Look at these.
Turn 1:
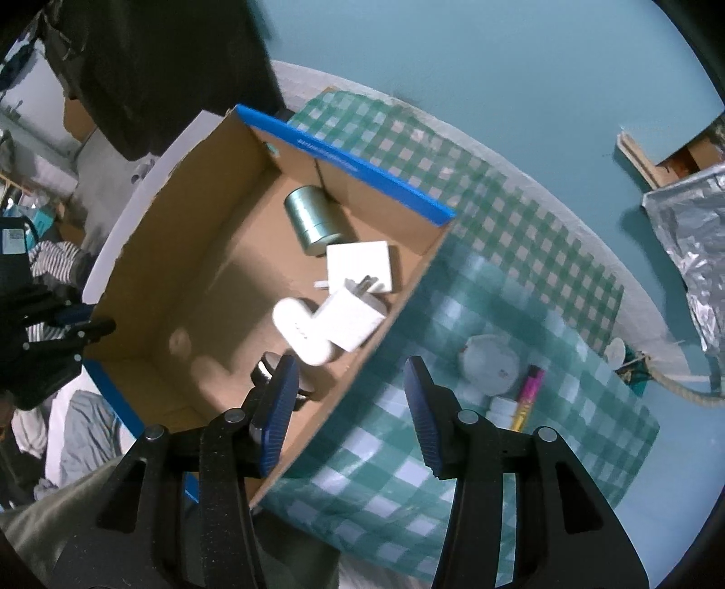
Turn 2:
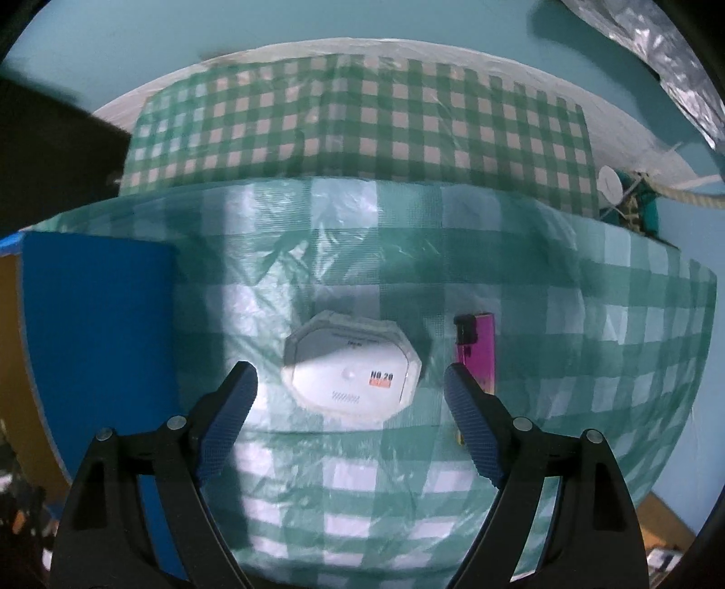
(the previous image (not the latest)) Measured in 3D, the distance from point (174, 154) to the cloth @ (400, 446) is 50.3 centimetres.
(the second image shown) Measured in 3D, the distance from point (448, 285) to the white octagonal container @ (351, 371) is 6.7 centimetres.
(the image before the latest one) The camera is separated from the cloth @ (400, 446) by 26.2 centimetres.
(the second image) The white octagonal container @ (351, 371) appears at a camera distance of 13.0 centimetres.
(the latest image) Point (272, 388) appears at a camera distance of 15.6 centimetres.
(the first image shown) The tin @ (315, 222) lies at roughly 25.8 centimetres from the camera.
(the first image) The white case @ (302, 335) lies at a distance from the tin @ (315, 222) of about 10.7 centimetres.
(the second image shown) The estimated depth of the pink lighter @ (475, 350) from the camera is 13.4 centimetres.
